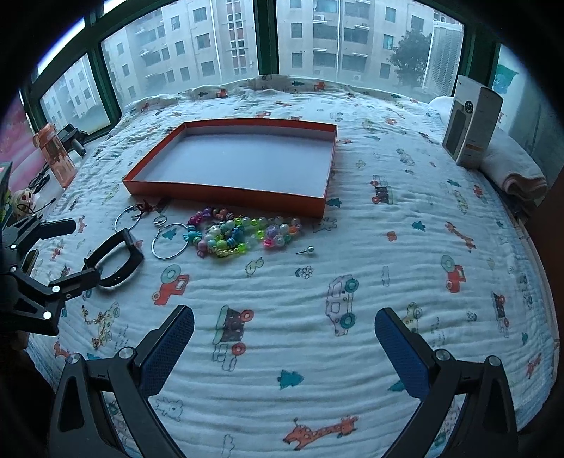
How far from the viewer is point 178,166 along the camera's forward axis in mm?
308

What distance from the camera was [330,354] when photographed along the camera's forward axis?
5.85 inches

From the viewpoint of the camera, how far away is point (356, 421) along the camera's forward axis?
0.113m

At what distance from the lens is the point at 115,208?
10.45 inches

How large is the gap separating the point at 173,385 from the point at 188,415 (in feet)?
0.094

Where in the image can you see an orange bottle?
(55, 155)

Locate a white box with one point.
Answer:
(471, 125)

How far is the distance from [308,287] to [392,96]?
0.603m

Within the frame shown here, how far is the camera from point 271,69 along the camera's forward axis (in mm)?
450

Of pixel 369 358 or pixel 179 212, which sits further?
pixel 179 212

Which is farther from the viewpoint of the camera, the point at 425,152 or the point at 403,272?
the point at 425,152

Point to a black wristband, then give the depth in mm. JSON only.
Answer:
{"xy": [118, 260], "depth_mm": 208}

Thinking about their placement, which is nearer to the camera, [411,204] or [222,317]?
[222,317]

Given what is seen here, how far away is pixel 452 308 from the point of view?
0.515ft

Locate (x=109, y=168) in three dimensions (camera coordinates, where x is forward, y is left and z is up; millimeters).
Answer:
(349, 390, 168)

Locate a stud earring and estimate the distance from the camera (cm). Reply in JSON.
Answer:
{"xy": [306, 251], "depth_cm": 20.6}

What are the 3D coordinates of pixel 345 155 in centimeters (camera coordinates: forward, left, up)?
(30.2, -9.5, 13.4)

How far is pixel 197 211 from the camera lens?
9.69 inches

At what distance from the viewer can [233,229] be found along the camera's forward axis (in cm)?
21.5

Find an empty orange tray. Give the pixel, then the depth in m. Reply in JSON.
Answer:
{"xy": [226, 195], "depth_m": 0.232}

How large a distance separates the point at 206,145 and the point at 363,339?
372 millimetres

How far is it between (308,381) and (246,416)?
0.180ft
